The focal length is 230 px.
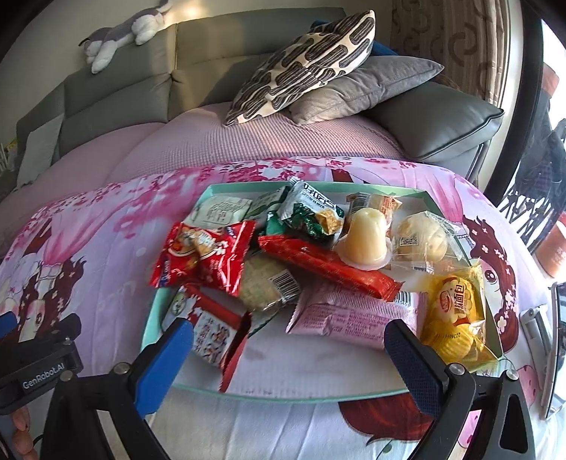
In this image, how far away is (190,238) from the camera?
17.3 cm

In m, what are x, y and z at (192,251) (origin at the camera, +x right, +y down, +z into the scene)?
(-0.076, 0.017, 0.182)

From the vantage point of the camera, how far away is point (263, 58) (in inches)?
29.33

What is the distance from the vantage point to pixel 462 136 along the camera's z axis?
356 mm

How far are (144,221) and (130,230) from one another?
0.95 inches

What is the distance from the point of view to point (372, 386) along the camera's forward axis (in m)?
0.131

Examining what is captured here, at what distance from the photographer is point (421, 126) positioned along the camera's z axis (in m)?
0.400

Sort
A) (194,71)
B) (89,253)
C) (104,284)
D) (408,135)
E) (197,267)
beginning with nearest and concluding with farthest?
(197,267) → (104,284) → (89,253) → (408,135) → (194,71)

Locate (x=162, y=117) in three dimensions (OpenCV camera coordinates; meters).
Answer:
(-0.527, -0.511, 0.828)

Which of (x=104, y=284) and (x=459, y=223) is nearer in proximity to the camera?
(x=104, y=284)

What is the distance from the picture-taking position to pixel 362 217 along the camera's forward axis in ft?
0.548

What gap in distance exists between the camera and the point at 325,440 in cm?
10.4

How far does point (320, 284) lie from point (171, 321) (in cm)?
12.0

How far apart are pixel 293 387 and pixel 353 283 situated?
0.285ft

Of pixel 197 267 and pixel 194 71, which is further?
pixel 194 71

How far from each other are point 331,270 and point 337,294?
0.058ft

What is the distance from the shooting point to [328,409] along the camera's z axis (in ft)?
0.402

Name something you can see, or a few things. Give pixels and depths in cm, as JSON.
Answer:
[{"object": "shallow mint-green tray", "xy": [283, 394], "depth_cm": 13.3}]
